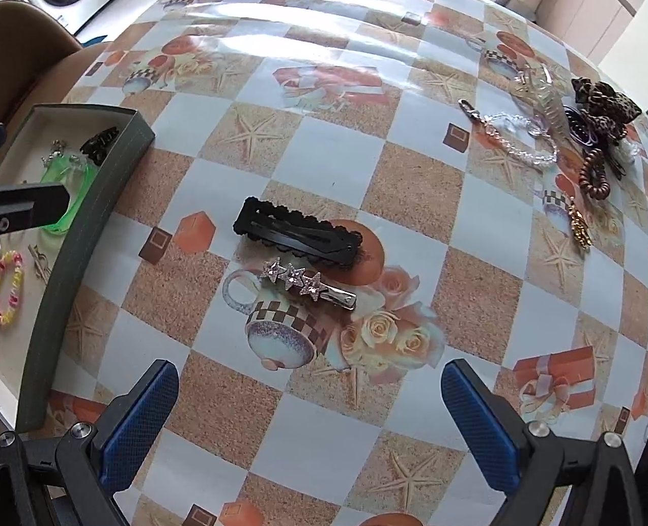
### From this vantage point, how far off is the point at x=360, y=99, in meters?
Around 0.237 meters.

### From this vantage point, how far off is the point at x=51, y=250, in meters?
Around 0.201 meters.

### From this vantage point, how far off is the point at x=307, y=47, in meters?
Around 0.256 meters.

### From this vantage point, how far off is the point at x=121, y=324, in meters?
Around 0.191 meters.

